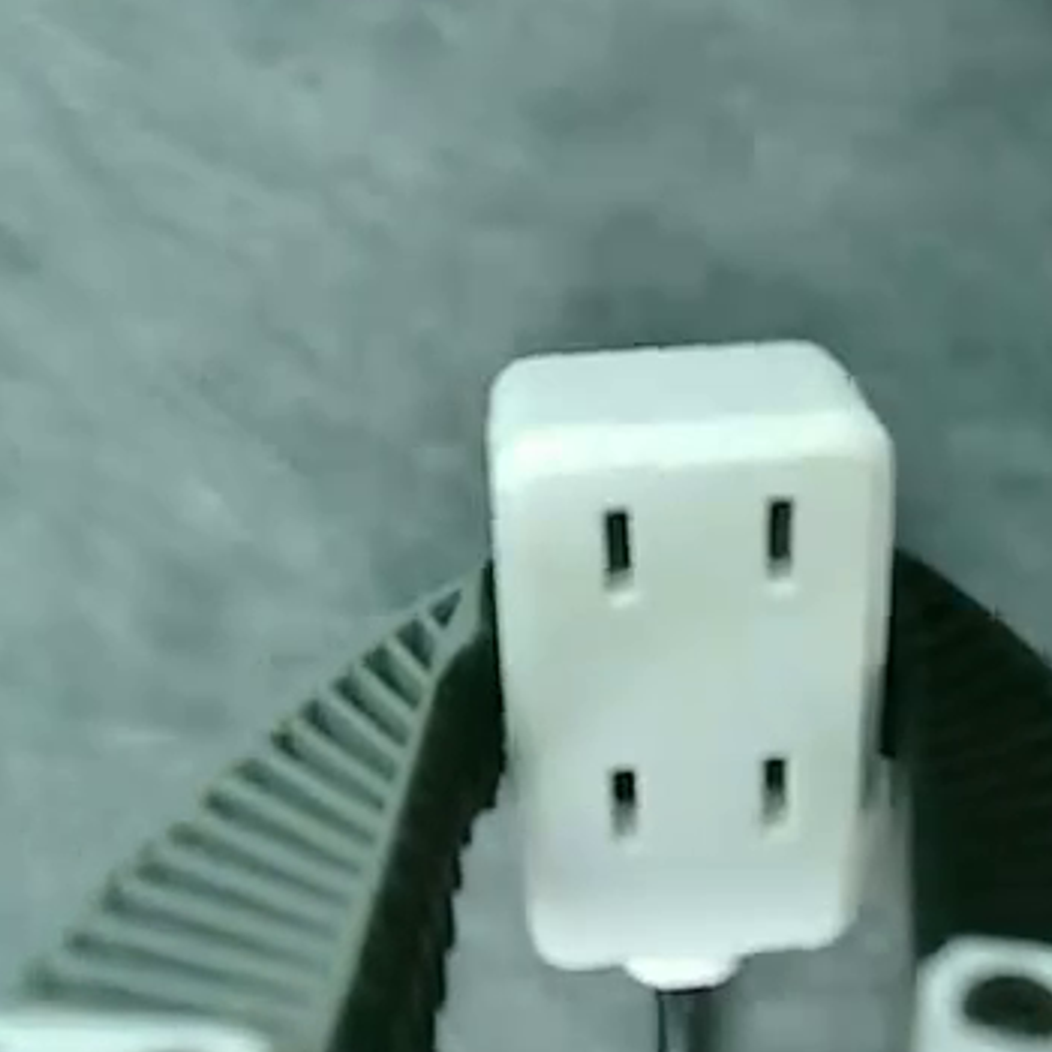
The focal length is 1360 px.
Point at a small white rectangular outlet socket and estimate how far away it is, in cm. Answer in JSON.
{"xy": [695, 494], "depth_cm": 10.6}
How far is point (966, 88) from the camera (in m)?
0.137
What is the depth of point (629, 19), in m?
0.134
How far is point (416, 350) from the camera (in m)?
0.142
